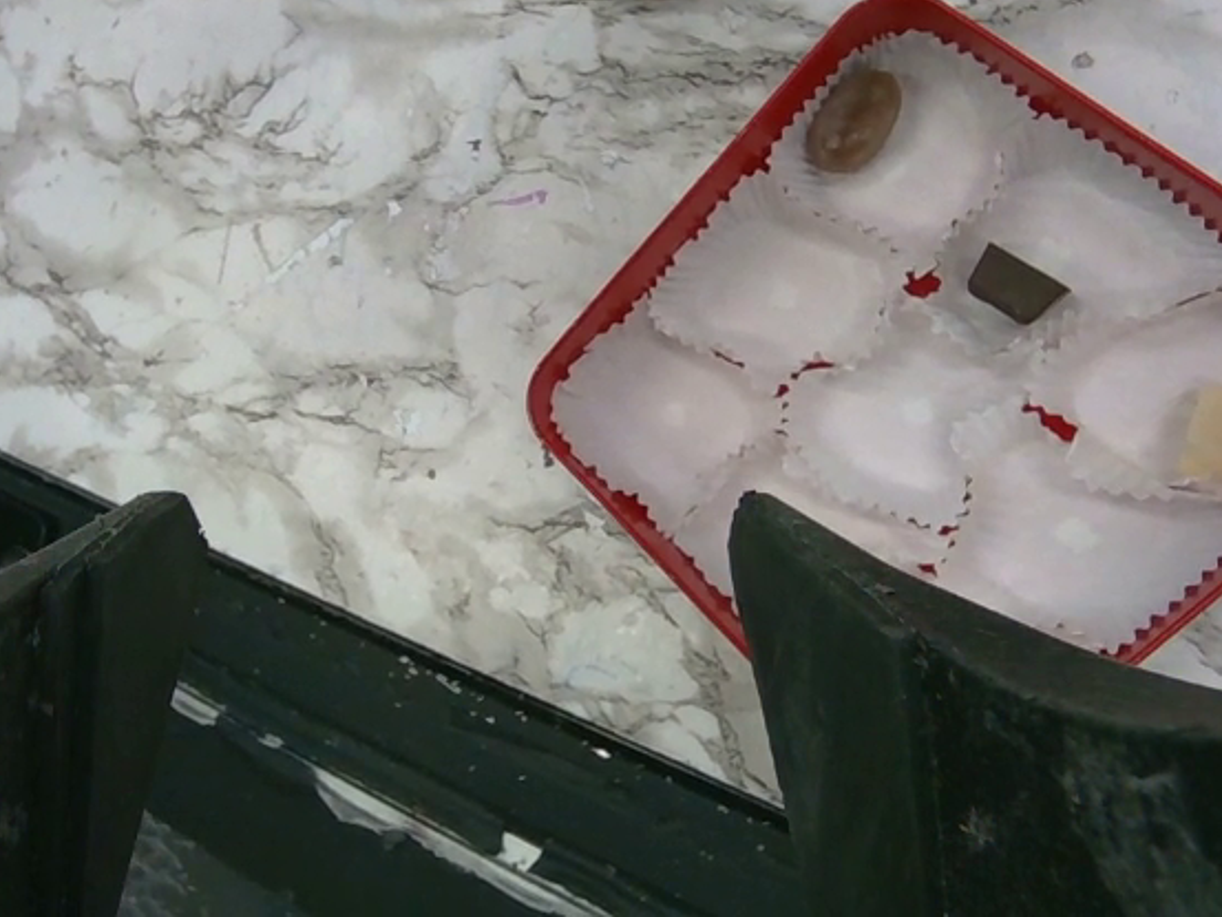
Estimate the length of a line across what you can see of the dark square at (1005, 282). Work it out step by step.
Physical size ≈ 2.4 cm
Endpoints: (976, 265), (1049, 308)
Size in pixels = √((1049 - 976)² + (308 - 265)²) = 85 px
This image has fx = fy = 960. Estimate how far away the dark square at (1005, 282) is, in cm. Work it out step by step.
Distance = focal length · physical size / size in pixels = 960 · 2.4 / 85 = 27.1 cm
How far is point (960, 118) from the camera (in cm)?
32.3
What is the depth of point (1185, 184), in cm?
26.1
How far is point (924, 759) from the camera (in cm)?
8.1
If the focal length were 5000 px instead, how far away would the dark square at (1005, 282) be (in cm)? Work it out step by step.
Distance = focal length · physical size / size in pixels = 5000 · 2.4 / 85 = 141.2 cm
